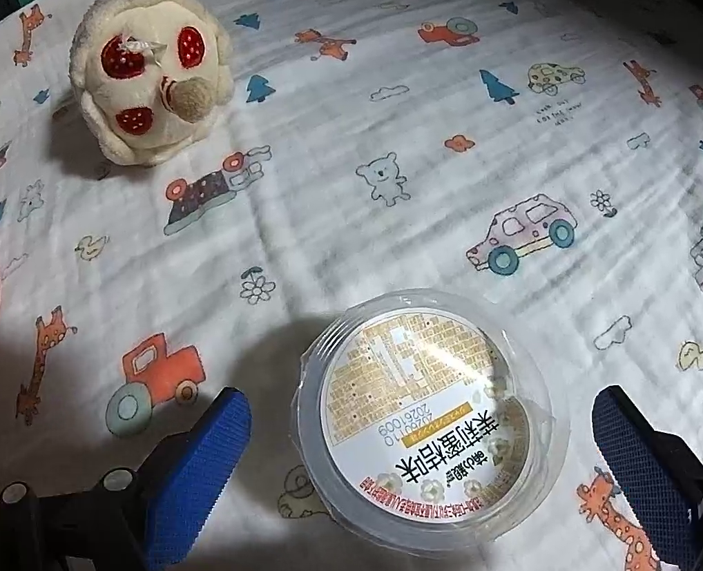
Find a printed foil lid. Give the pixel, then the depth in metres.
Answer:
[430,420], 0.101 metres

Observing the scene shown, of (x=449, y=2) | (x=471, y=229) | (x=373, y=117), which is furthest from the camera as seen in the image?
(x=449, y=2)

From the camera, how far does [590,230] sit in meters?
0.158

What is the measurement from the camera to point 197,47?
0.501 feet

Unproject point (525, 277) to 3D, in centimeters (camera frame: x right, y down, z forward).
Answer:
(6.5, -0.3, 15.0)

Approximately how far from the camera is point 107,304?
0.156 m

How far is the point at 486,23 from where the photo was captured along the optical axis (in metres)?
0.237

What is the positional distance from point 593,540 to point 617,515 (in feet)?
0.041

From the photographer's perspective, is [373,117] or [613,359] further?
[373,117]

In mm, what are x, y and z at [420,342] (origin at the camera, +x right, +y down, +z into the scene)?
(18, 15, 110)

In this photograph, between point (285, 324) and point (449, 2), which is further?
point (449, 2)

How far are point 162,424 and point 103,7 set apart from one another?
163 mm

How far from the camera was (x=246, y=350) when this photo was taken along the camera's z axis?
0.144 m

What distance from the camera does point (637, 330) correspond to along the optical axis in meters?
0.136

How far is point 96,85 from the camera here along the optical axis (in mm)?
136

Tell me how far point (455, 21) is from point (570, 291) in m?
0.201

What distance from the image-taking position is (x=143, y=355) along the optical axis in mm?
145

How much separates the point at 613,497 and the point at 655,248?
0.358ft
